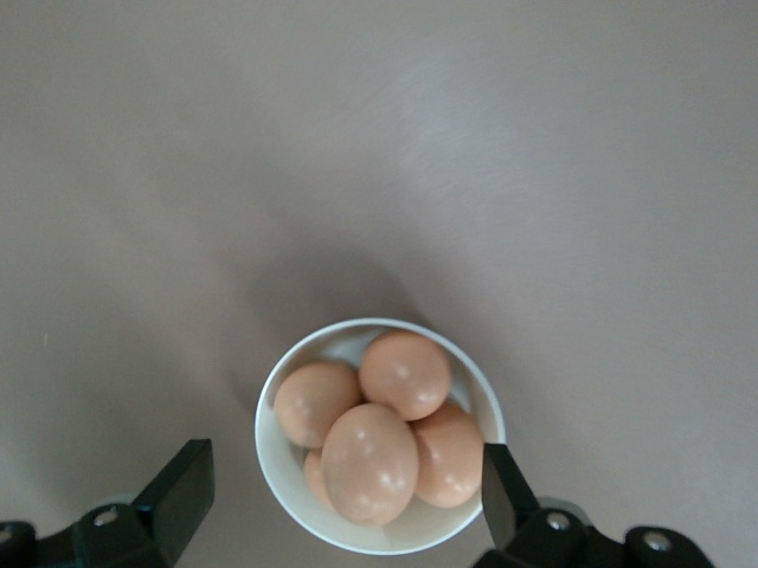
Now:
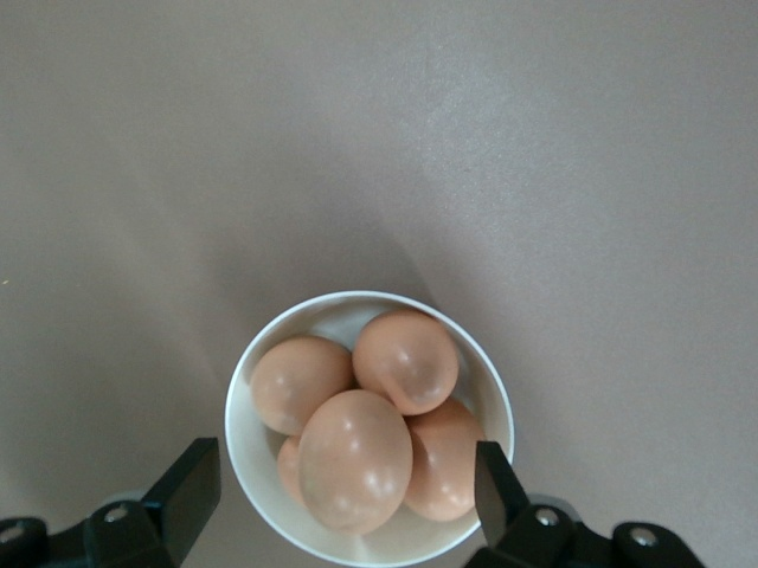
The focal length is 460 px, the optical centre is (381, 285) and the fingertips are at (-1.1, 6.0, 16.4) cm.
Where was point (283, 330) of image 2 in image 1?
[297, 359]
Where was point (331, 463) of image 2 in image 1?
[350, 468]
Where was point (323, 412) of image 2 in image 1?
[339, 426]
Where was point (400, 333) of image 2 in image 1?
[398, 351]
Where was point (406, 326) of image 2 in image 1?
[403, 344]
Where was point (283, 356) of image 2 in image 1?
[300, 381]
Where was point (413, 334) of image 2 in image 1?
[410, 351]
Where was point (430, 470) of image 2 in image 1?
[435, 465]
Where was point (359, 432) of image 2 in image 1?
[371, 439]
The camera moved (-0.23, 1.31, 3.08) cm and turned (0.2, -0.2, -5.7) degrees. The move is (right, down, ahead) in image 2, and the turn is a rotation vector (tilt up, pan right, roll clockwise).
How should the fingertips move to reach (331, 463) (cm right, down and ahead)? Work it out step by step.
In image 1: (350, 468)
Lens distortion: small
Corrected for the turn = (350, 468) rotated by (-0.2, 0.2, 5.7) degrees = (333, 466)
Shift in y = 466 − 463 = 3 px, too small to triangulate
Depth by eye ≈ 16.1 cm
Right of the camera = (x − centre x) × depth / focal length = (331 − 381) × 16.1 / 460 = -1.8 cm
Down from the camera = (y − centre y) × depth / focal length = (463 − 285) × 16.1 / 460 = 6.2 cm
Offset = (right, down, depth) − fingertips = (-1.8, 6.2, 16.1) − (-1.1, 6.0, 16.4) = (-0.7, 0.2, -0.3) cm
Is that point where the fingertips would close? yes
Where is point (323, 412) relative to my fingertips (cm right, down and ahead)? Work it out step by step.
In image 1: (339, 426)
Lens distortion: small
Corrected for the turn = (339, 426) rotated by (-0.2, 0.2, 5.7) degrees = (327, 423)
Shift in y = 423 − 412 = 11 px
Pixels from centre = 423 − 285 = 138 px
Depth = (focal length × move down − pixels from centre × move ahead) / shift = (460 × 1.31 − 138 × 3.08) / 11 = (602.6 − 425.04) / 11 = 177.56 / 11 = 16.1 cm
Right of the camera = (x − centre x) × depth / focal length = (323 − 381) × 16.1 / 460 = -2.0 cm
Down from the camera = (y − centre y) × depth / focal length = (412 − 285) × 16.1 / 460 = 4.4 cm
Offset = (right, down, depth) − fingertips = (-2.0, 4.4, 16.1) − (-1.1, 6.0, 16.4) = (-0.9, -1.6, -0.3) cm
Is that point where the fingertips would close? maybe
